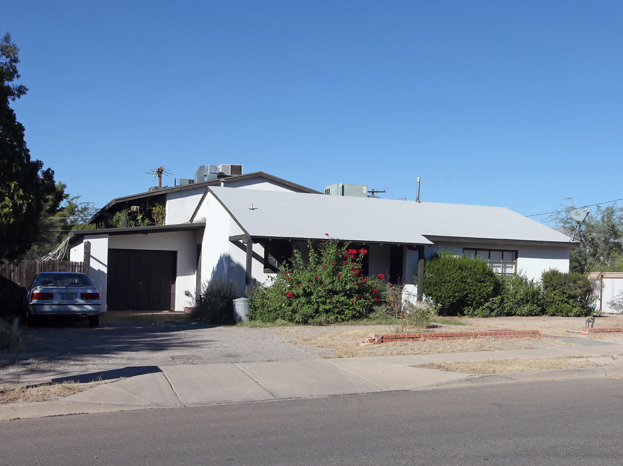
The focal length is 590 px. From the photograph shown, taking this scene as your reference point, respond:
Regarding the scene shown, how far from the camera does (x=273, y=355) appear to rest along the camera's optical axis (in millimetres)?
11625

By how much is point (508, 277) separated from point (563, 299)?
2.09 meters

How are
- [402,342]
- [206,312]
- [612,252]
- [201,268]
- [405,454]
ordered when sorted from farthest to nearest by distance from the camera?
[612,252], [201,268], [206,312], [402,342], [405,454]

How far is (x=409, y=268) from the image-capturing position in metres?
21.8

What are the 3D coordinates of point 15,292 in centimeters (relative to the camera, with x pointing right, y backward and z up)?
(-864, -1734, -174)

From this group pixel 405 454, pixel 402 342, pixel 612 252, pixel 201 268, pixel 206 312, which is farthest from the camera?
pixel 612 252

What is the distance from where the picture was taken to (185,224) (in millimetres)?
23125

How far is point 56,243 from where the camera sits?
38.5 meters

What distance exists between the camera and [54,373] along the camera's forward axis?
9148 millimetres

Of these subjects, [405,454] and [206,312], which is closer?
[405,454]

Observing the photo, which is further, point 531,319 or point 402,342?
point 531,319

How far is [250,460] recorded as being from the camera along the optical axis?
5.59 m

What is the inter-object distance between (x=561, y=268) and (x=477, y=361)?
14.4 m

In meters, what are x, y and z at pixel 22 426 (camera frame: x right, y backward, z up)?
(-3.30, -6.78, -2.20)

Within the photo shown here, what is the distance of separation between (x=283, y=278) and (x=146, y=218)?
613 inches

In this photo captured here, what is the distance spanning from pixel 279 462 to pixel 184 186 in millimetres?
24998

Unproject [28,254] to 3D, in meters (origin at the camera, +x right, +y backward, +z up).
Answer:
(-16.03, -33.66, -1.19)

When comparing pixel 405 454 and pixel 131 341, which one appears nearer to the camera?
pixel 405 454

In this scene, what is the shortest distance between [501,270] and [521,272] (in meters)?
0.71

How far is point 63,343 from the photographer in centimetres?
1223

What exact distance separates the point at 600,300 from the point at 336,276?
13853 mm

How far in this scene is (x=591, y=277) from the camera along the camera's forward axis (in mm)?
27469

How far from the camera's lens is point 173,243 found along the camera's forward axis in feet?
76.2
